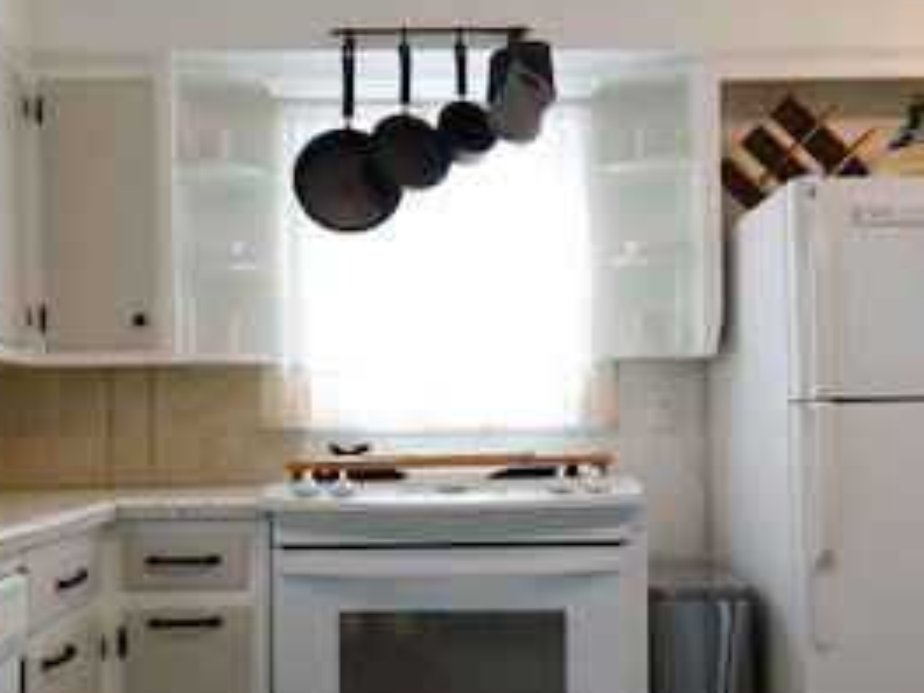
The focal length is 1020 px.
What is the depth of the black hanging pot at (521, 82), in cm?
260.2
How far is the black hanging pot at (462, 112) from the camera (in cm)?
269.3
